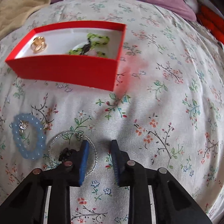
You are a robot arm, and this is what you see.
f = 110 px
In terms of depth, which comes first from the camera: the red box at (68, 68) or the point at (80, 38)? red box at (68, 68)
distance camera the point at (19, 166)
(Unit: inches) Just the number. 3.7
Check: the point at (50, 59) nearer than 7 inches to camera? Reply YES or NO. YES.
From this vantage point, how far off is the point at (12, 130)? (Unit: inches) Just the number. 4.4
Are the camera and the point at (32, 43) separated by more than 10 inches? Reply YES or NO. NO.
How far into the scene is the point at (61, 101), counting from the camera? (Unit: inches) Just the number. 5.0
